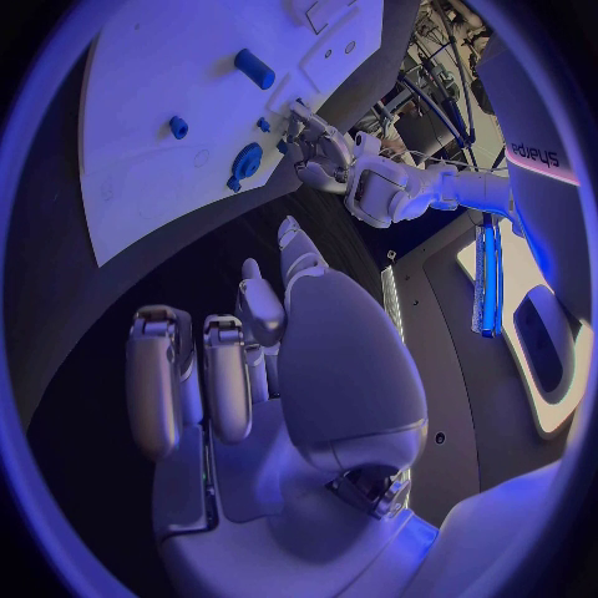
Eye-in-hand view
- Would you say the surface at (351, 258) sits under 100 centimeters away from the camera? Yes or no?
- no
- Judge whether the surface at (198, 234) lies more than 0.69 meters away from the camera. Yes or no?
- no
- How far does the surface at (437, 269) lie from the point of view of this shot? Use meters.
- 1.710 meters
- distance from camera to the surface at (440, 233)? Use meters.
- 2.004 meters
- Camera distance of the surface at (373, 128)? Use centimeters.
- 116.4 centimeters
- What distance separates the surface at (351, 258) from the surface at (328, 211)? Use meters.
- 0.521 meters
